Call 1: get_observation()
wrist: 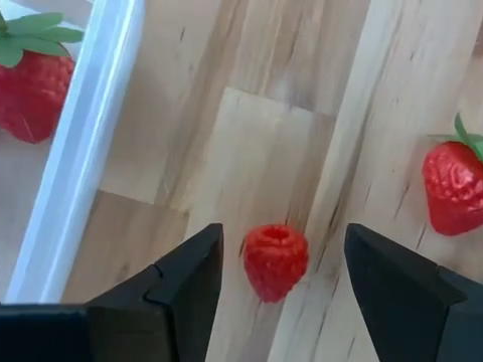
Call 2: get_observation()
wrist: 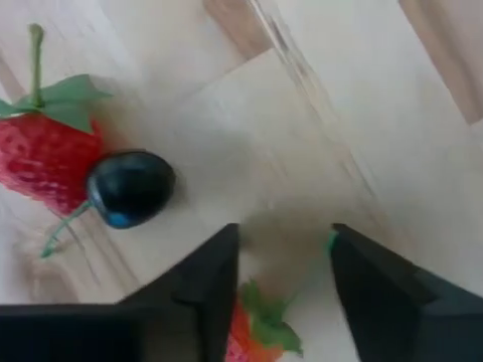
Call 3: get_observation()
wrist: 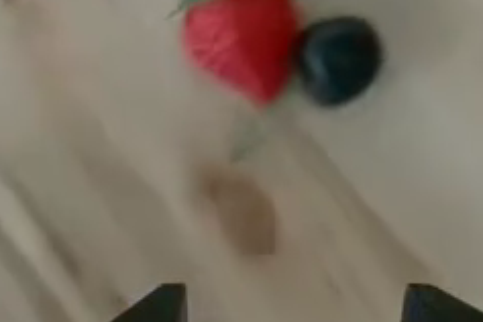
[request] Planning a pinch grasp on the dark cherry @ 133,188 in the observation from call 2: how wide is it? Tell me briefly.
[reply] It measures about 2.3 centimetres.
